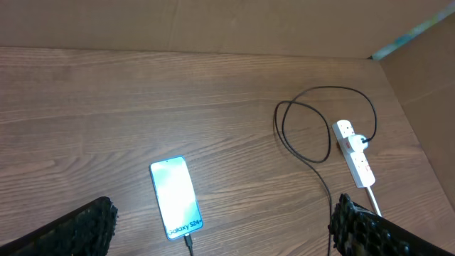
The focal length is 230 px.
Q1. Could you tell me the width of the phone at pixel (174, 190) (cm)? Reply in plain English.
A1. The estimated width of the phone at pixel (174, 190) is 7.8 centimeters.

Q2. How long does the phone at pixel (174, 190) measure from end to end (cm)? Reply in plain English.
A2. Taking its longest dimension, the phone at pixel (174, 190) measures about 15.7 centimeters.

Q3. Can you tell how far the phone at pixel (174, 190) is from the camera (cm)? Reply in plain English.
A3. The distance from the camera to the phone at pixel (174, 190) is 48.4 centimeters.

